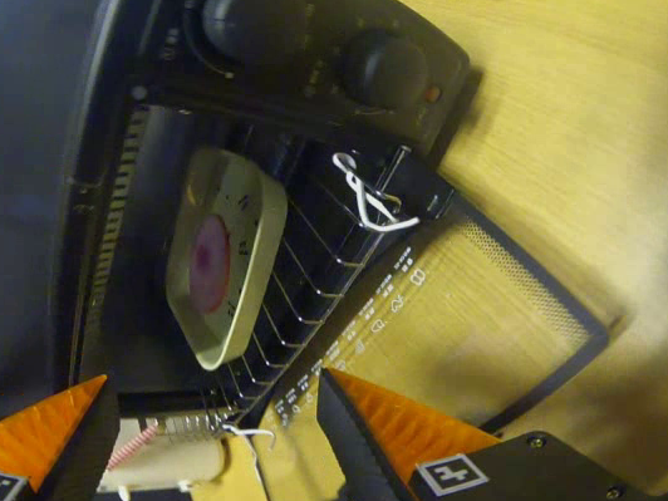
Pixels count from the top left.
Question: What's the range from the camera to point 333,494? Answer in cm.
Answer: 26.0 centimetres

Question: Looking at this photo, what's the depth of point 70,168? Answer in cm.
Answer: 12.2 centimetres

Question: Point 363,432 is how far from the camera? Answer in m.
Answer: 0.106 metres

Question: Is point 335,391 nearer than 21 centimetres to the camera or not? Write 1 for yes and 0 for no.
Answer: 1

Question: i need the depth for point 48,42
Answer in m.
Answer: 0.300 metres

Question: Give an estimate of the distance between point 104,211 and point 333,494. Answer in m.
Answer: 0.279 metres

